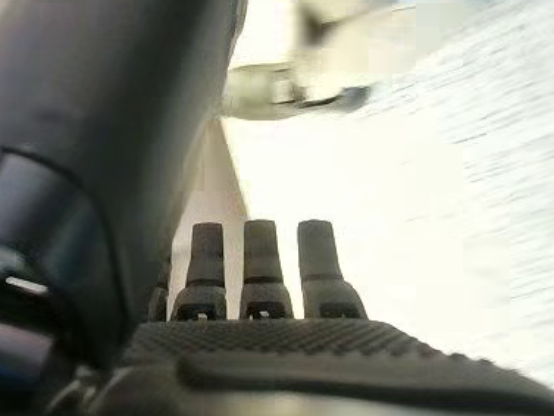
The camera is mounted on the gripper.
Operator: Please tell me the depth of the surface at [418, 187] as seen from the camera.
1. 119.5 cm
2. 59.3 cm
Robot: 2
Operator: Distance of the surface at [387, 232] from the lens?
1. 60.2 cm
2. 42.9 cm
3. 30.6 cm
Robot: 1
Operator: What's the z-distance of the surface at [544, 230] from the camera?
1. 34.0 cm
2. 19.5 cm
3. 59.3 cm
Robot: 3
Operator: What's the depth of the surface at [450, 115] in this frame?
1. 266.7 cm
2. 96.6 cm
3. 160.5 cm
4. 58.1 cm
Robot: 4
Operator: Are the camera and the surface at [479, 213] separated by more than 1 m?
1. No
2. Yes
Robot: 1
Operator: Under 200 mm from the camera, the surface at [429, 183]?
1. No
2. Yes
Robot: 1
